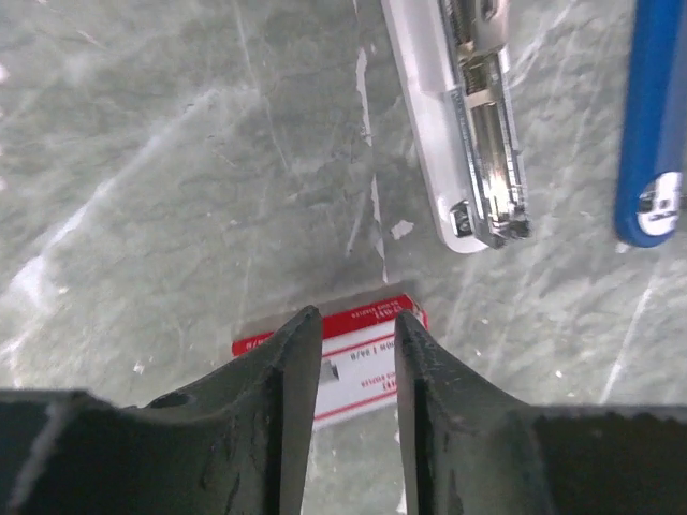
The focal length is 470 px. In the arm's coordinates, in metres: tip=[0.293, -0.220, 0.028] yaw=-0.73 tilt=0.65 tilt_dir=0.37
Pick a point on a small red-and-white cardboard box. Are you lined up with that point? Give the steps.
Small red-and-white cardboard box: at (355, 392)
Spot straight below the gripper: (335, 285)
Error right in the image: about 0.004 m
Error up in the image: about -0.038 m
Image right, in the arm's axes = (cos(yaw), sin(yaw)) = (cos(-0.73), sin(-0.73)) = (0.745, -0.667)
Image up, in the arm's axes = (-sin(yaw), cos(yaw)) = (0.667, 0.745)
Move = error right * image right + error up * image up = 0.004 * (0.745, -0.667) + (-0.038) * (0.667, 0.745) = (-0.022, -0.031) m
New position = tip + move = (0.293, -0.220) + (-0.022, -0.031) = (0.271, -0.251) m
Distance to move = sqrt((-0.022)^2 + (-0.031)^2) = 0.038 m
Lined up (within 0.02 m)? 0.038 >= 0.02, so no
